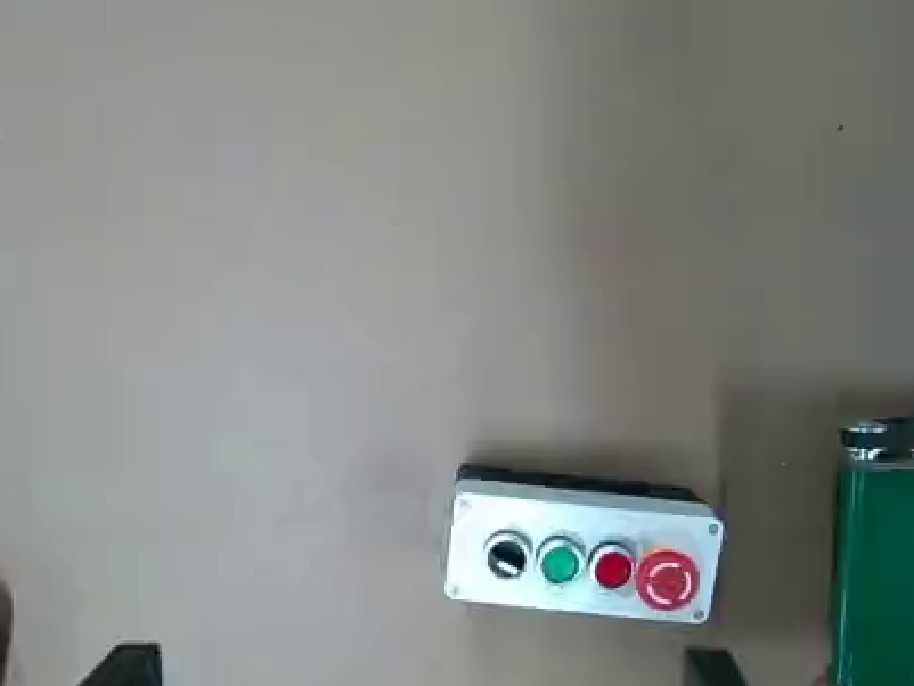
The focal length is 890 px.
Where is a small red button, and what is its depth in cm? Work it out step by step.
Pixel: (666, 580)
Edges: (637, 580), (698, 580)
Span in pixels = 698 - 637 = 61 px
True span ~ 3.8 cm
Depth = focal length * true span / span in pixels = 890 * 3.8 / 61 = 55.4 cm
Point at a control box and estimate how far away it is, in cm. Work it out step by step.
Pixel: (534, 539)
Edges: (449, 531), (716, 560)
Span in pixels = sqrt((716 - 449)**2 + (560 - 531)**2) = 269 px
True span ~ 17.0 cm
Depth = focal length * true span / span in pixels = 890 * 17.0 / 269 = 56.2 cm
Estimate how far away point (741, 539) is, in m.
0.627
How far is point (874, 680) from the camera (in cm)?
57.7
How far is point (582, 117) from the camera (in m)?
0.578
